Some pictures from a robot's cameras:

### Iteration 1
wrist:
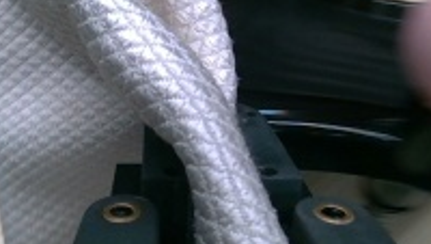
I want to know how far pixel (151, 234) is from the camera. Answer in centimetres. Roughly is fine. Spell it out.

Seven centimetres.


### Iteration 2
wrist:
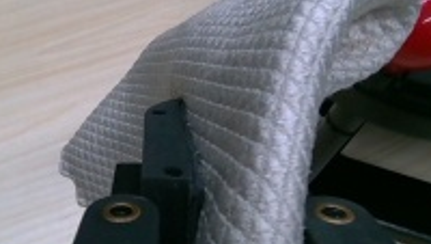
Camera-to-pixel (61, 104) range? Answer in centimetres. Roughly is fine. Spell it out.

Twenty-nine centimetres.

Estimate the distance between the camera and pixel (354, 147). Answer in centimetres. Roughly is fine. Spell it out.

Thirty-one centimetres.

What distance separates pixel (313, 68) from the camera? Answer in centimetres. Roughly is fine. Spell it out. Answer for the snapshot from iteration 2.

Eight centimetres.


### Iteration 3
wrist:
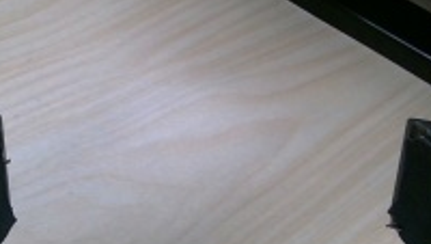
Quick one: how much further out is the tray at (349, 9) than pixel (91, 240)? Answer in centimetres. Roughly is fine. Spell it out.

Seven centimetres.

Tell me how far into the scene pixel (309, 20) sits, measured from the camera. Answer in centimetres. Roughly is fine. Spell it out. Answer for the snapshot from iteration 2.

Nine centimetres.

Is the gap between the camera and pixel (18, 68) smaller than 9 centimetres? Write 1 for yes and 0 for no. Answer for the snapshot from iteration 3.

0

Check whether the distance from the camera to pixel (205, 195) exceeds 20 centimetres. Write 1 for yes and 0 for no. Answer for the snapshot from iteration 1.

0

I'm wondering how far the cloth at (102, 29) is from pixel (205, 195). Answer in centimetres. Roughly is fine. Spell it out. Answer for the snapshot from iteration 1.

Three centimetres.

